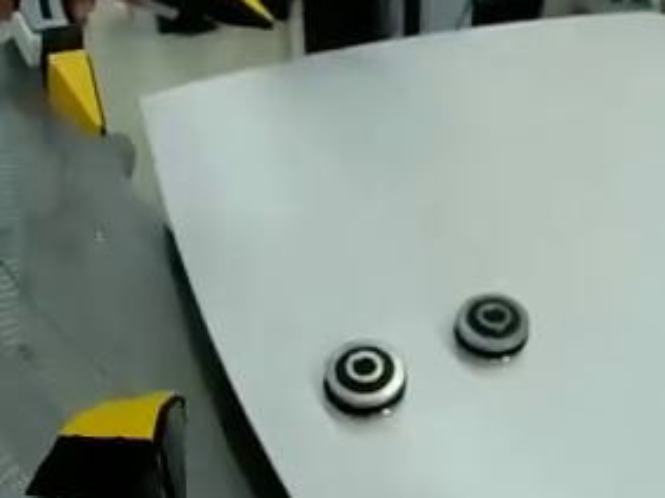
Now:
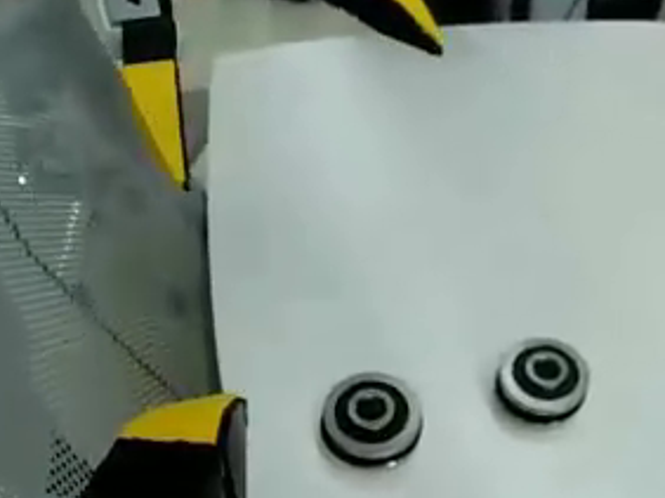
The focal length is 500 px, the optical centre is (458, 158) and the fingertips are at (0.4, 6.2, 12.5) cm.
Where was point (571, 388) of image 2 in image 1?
[516, 327]
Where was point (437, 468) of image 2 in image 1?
[423, 409]
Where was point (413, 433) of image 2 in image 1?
[400, 382]
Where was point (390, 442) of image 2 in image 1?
[383, 391]
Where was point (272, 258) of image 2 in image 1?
[241, 258]
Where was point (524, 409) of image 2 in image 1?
[481, 349]
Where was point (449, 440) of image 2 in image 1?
[426, 383]
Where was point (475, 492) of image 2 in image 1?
[457, 426]
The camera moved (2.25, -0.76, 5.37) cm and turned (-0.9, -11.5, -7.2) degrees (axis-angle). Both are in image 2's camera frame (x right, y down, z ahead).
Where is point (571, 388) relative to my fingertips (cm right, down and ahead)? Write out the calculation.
In image 1: (516, 327)
Lens distortion: too large to triangulate
Estimated depth ~ 20.3 cm
Right of the camera ~ 5.0 cm
Down from the camera ~ 10.3 cm
From the fingertips = (right, down, depth) - fingertips = (5.0, 10.3, 20.3) - (0.4, 6.2, 12.5) = (4.6, 4.1, 7.8) cm
Between the fingers? no
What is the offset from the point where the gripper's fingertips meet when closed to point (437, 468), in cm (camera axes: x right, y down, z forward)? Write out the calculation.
In image 1: (423, 409)
Lens distortion: too large to triangulate
Estimated depth ~ 18.3 cm
Right of the camera ~ -0.9 cm
Down from the camera ~ 13.1 cm
From the fingertips = (right, down, depth) - fingertips = (-0.9, 13.1, 18.3) - (0.4, 6.2, 12.5) = (-1.3, 6.9, 5.8) cm
Between the fingers? no
